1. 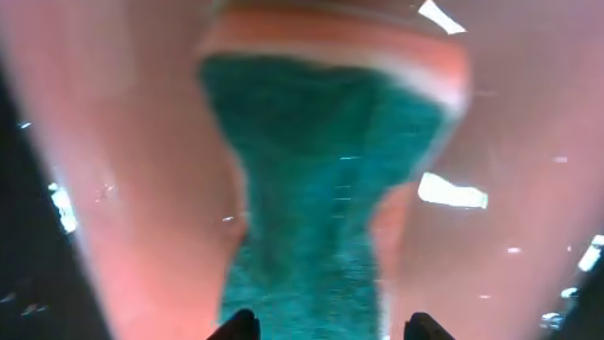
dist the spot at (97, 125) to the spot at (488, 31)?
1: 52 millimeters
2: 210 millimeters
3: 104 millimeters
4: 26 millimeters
3: 104 millimeters

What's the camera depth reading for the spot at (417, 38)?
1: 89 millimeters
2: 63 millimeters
1: 89 millimeters

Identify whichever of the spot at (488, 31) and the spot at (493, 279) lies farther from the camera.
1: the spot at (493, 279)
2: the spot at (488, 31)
1: the spot at (493, 279)

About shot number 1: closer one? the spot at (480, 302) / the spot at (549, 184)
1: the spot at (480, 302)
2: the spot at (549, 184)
2: the spot at (549, 184)

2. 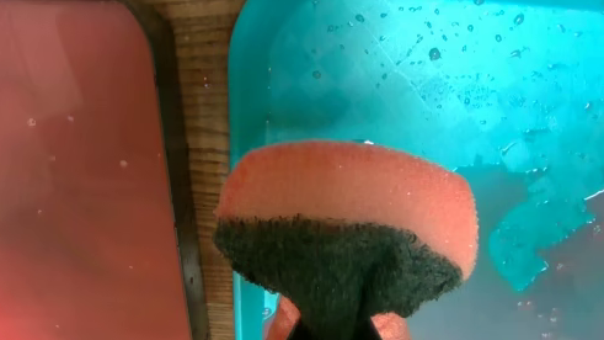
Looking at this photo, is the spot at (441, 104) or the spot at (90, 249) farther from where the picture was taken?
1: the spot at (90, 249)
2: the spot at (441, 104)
1: the spot at (90, 249)

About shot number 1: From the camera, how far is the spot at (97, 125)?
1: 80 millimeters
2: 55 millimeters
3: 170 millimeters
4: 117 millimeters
4: 117 millimeters

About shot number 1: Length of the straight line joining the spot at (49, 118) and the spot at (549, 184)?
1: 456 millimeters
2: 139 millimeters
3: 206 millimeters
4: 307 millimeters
2: 139 millimeters

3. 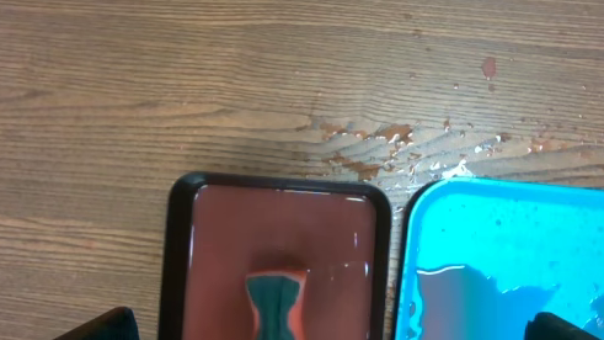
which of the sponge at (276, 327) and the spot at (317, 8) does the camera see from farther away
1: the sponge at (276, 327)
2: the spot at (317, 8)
2: the spot at (317, 8)

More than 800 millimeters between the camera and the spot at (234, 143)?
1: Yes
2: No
2: No

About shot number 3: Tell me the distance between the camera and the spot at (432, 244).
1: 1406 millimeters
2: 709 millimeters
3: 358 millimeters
3: 358 millimeters

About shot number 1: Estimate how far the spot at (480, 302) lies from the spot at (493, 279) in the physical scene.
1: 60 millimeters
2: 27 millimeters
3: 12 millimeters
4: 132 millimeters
3: 12 millimeters

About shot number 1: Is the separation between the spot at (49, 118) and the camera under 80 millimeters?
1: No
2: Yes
1: No

